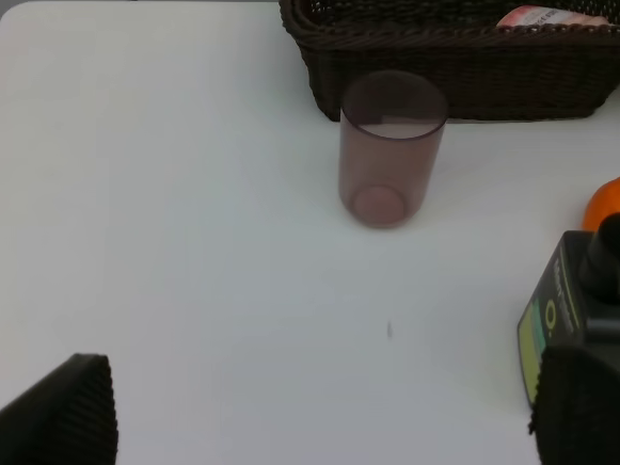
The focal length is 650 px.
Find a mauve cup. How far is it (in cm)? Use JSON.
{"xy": [391, 150], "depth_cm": 39.9}
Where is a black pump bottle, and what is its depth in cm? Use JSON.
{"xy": [584, 311], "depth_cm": 30.6}
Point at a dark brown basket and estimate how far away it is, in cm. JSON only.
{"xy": [462, 49], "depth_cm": 46.7}
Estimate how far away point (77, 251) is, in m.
0.454
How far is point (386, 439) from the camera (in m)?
0.373
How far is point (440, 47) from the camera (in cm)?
46.2
